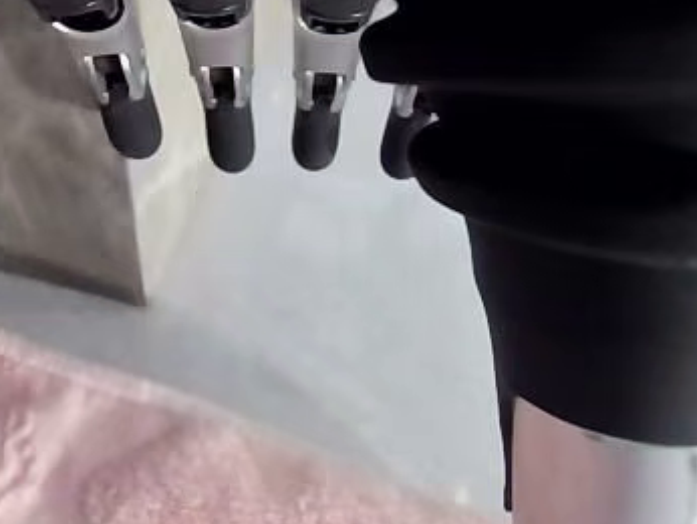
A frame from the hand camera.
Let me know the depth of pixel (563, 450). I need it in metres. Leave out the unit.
0.070
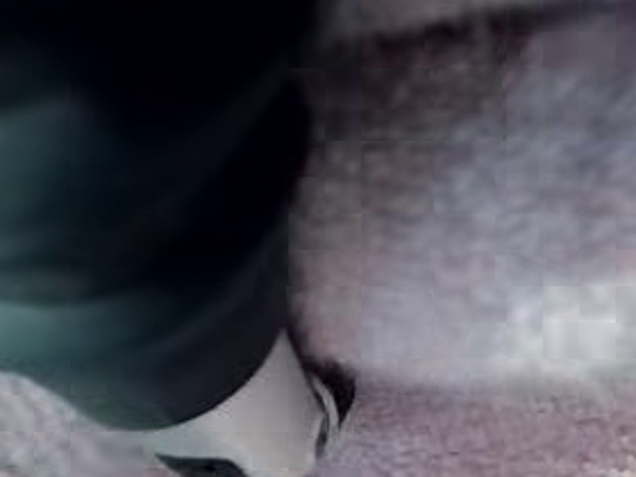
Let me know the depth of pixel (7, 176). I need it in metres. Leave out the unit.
0.058
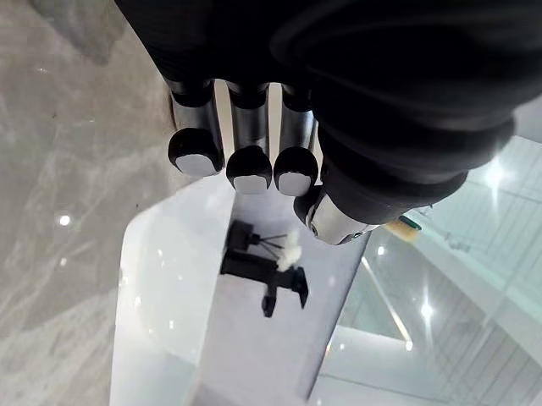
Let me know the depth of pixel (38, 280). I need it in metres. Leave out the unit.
0.076
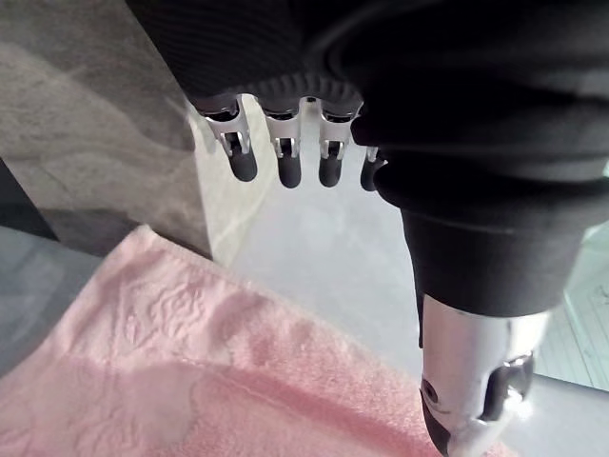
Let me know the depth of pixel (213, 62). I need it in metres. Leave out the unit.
0.073
